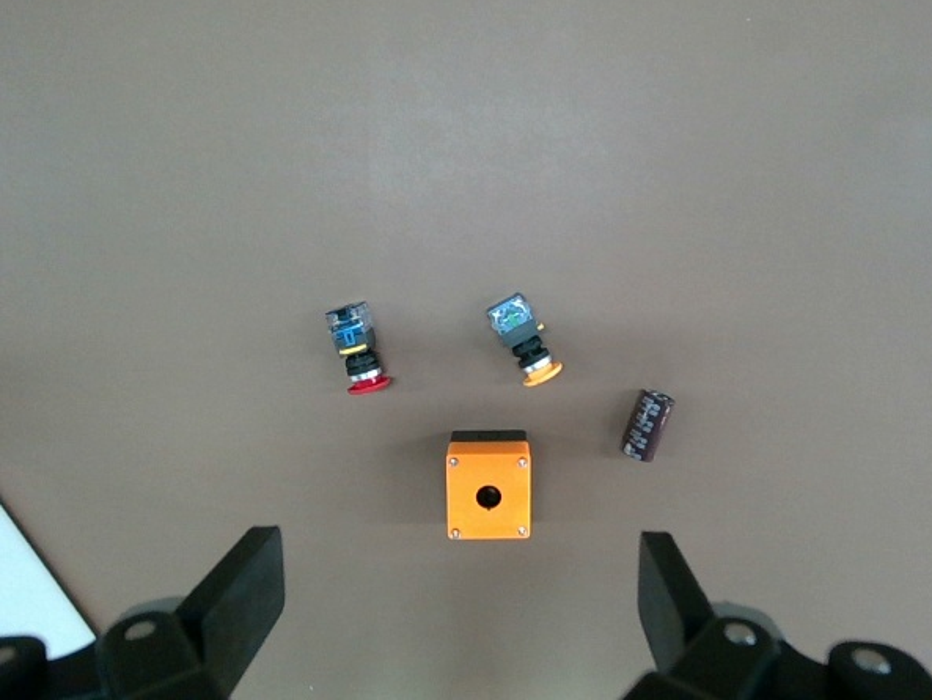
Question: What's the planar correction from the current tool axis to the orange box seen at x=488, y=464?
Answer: 0.2 cm to the left, then 10.1 cm down

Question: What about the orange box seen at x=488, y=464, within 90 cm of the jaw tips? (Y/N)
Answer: Y

